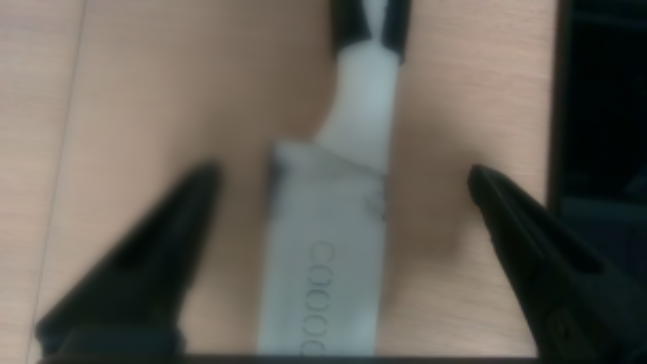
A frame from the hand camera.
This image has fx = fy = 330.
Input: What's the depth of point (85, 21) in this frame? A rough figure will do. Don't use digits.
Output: One hundred forty-nine millimetres.
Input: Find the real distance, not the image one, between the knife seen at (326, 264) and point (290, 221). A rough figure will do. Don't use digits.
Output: Twenty-one millimetres.
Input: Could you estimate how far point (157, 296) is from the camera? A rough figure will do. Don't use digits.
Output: Eighty millimetres.
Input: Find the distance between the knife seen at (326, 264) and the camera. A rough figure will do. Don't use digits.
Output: One hundred twenty-six millimetres.
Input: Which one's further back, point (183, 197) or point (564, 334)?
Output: Point (183, 197).
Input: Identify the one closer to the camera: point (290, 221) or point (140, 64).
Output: Point (290, 221).
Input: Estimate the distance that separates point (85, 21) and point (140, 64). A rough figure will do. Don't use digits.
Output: Thirty-two millimetres.
